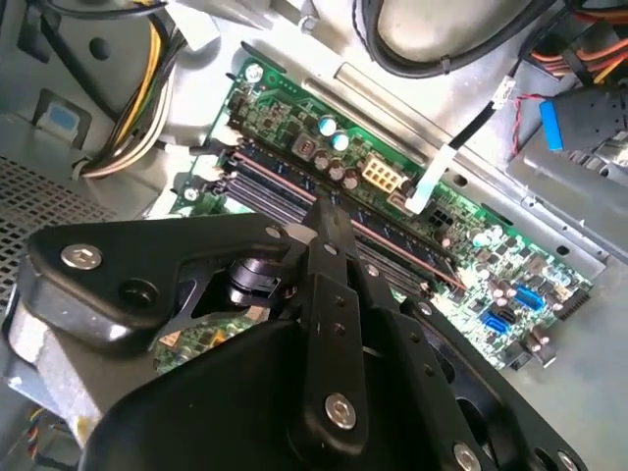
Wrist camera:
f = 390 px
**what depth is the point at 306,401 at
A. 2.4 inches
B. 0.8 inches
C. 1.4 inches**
A. 2.4 inches

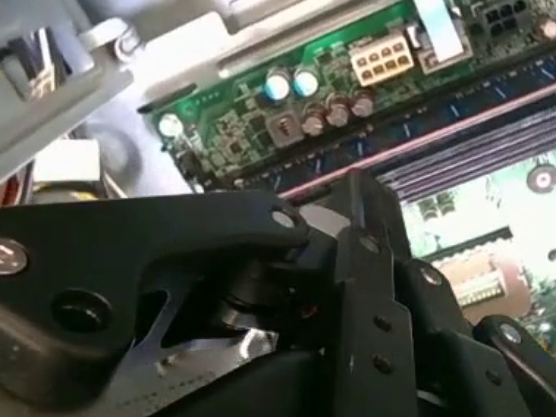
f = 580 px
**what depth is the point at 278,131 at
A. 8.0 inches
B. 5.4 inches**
A. 8.0 inches

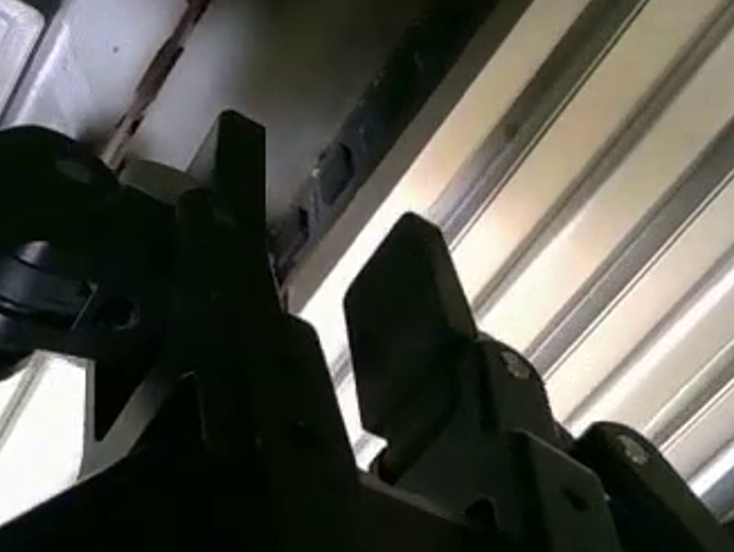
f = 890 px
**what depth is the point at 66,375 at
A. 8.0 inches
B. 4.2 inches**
A. 8.0 inches

